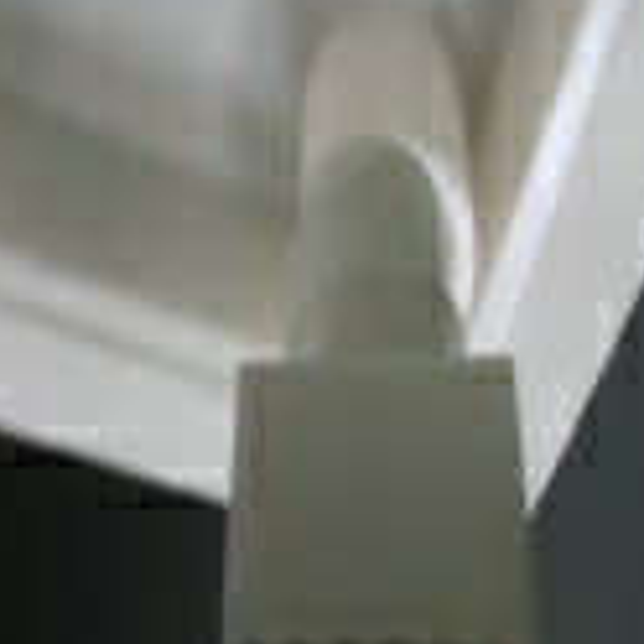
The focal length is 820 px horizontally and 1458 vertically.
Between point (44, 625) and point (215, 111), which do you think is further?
point (44, 625)

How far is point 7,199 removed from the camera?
16.3cm

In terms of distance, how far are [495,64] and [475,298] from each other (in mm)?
27

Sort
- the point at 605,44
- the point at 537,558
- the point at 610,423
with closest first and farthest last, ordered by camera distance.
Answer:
1. the point at 605,44
2. the point at 610,423
3. the point at 537,558

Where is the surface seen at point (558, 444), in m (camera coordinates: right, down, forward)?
(0.049, 0.014, 0.171)

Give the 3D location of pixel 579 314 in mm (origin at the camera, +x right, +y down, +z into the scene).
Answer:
(49, -1, 156)

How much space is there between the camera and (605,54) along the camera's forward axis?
0.13 m

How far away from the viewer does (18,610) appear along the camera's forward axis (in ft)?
0.80

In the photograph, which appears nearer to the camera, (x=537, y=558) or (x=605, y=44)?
(x=605, y=44)

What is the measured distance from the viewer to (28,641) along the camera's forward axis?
0.822 feet

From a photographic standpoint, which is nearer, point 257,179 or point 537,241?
point 537,241

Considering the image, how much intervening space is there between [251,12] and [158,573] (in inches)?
4.37

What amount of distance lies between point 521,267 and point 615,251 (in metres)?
0.02

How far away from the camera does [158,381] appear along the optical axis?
0.16 meters

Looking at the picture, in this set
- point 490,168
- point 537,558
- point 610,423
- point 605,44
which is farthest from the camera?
point 537,558

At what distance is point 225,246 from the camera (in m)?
0.18

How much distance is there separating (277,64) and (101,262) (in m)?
0.04

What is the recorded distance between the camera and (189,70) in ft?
0.55

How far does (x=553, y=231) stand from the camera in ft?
0.49

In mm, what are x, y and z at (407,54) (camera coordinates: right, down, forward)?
(17, -29, 162)

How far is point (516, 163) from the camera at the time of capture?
0.487ft

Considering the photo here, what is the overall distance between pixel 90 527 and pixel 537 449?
12.4 centimetres

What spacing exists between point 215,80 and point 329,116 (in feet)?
0.08
